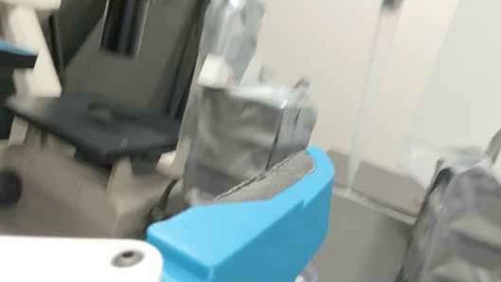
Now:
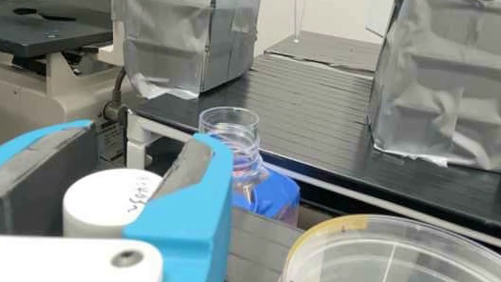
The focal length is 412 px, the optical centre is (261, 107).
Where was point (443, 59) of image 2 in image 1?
[483, 239]
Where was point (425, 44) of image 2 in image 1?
[467, 223]
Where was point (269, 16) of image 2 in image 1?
hidden
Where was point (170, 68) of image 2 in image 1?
[225, 191]
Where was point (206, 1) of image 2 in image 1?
[269, 140]
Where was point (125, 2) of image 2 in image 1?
[197, 127]
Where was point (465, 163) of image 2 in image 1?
out of view
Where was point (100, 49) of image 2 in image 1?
[161, 158]
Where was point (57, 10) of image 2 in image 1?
[125, 111]
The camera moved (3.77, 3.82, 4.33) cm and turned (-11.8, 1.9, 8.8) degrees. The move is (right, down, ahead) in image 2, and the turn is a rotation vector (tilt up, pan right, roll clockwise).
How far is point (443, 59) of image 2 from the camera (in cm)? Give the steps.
Match in image 1: (483, 239)
Lens distortion: small
Corrected for the turn = (483, 239) rotated by (11.8, -1.9, -8.8) degrees = (469, 117)
Shift in y = 117 - 59 = 58 px
Pixels from centre = 117 - 107 = 10 px
Depth = (focal length · move down - pixels from centre · move ahead) / shift = (412 · 3.82 - 10 · 4.33) / 58 = (1573.84 - 43.3) / 58 = 1530.54 / 58 = 26.4 cm
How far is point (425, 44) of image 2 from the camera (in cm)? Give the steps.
Match in image 1: (467, 223)
Lens distortion: small
Corrected for the turn = (467, 223) rotated by (11.8, -1.9, -8.8) degrees = (453, 104)
Shift in y = 104 - 44 = 60 px
Pixels from centre = 104 - 107 = -3 px
Depth = (focal length · move down - pixels from centre · move ahead) / shift = (412 · 3.82 - (-3) · 4.33) / 60 = (1573.84 - (-12.99)) / 60 = 1586.83 / 60 = 26.4 cm
